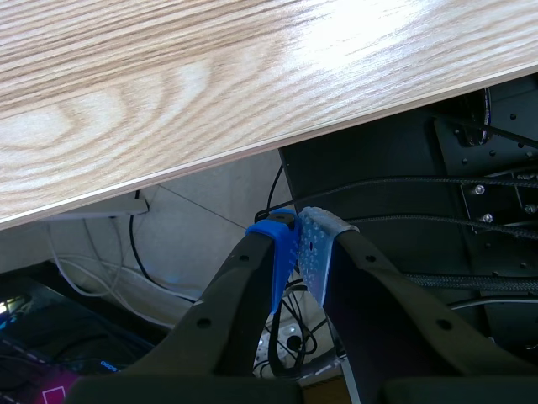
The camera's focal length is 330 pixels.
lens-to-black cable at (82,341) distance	0.784m
